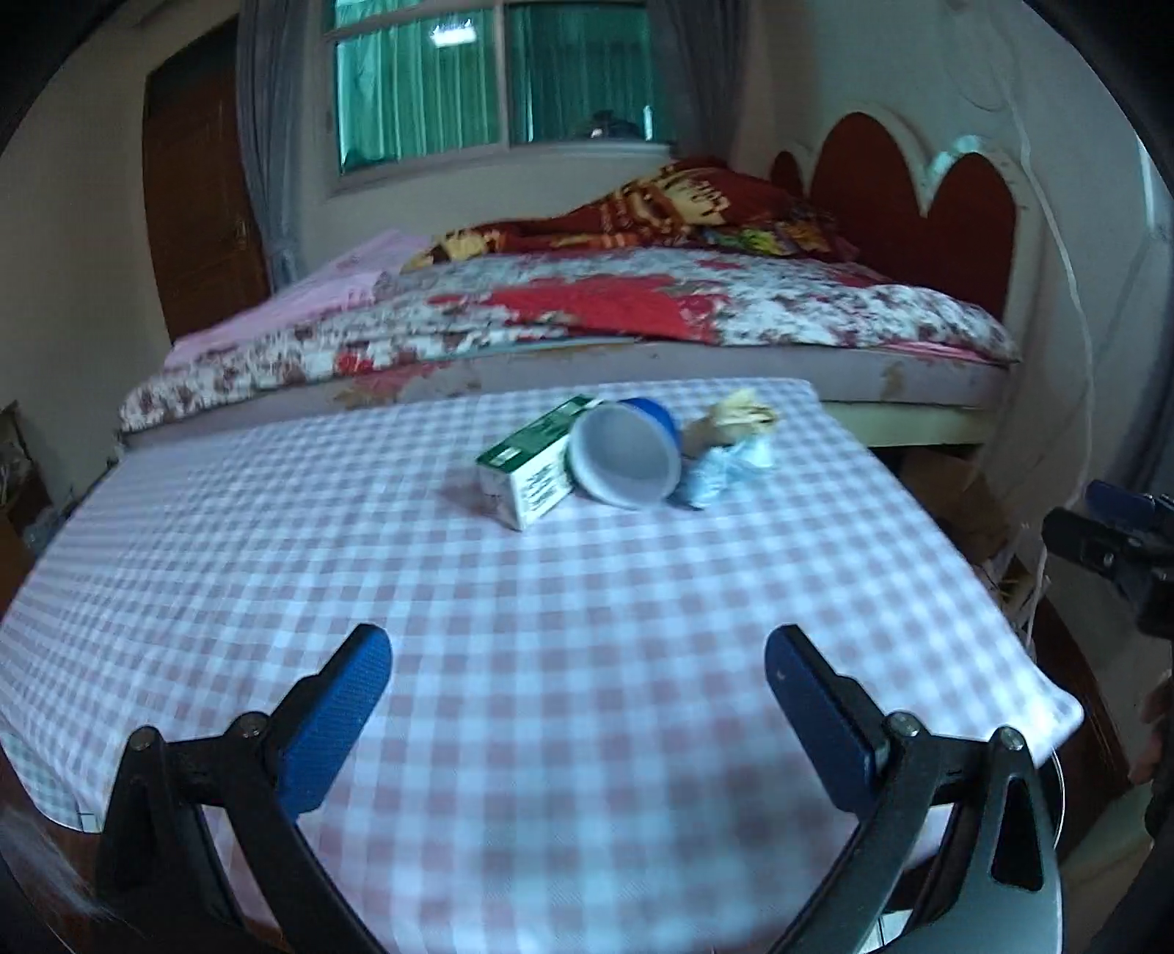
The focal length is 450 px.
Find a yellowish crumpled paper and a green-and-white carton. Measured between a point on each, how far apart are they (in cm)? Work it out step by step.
Yellowish crumpled paper: at (742, 419), depth ≈ 31.0 cm
Green-and-white carton: at (533, 470), depth ≈ 31.6 cm
Offset in the image plane ≈ 15.7 cm
Depth offset = 31.6 - 31.0 = 0.6 cm
Straight-line distance = sqrt(offset in the image plane^2 + depth offset^2) = sqrt(15.7^2 + 0.6^2) = 15.7 cm
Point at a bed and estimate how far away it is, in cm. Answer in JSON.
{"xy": [661, 316], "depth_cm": 57.2}
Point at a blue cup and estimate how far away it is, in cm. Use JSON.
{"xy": [628, 456], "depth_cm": 33.2}
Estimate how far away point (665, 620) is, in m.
0.258
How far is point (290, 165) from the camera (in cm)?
125.0
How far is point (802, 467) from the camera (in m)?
0.371
